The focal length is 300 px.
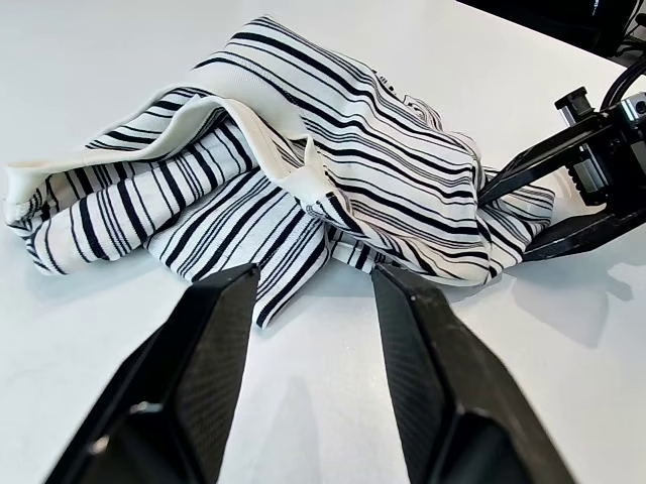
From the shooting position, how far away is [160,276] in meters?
0.148

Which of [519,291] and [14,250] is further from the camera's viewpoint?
[519,291]

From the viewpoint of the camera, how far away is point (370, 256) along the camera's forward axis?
0.165 meters

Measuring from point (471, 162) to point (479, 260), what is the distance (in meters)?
0.069

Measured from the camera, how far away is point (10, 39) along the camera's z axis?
257mm

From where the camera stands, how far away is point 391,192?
18.6cm

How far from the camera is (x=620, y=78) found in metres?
0.196

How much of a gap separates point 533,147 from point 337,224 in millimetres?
137

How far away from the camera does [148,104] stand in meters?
0.164

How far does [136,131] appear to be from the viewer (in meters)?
0.164

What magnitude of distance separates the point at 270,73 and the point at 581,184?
0.196 meters

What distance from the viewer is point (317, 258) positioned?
0.506 feet

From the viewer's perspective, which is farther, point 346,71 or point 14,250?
point 346,71

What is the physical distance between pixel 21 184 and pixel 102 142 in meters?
0.043

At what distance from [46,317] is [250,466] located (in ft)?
0.346

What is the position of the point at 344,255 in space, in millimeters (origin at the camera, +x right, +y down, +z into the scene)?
(11, -2, 165)

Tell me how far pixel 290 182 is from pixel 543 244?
152mm

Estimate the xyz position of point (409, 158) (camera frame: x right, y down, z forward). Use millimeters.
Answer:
(54, -65, 197)

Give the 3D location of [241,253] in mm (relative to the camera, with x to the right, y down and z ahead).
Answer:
(-42, -3, 153)

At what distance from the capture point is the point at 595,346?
169 mm

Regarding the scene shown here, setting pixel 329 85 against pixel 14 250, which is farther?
pixel 329 85
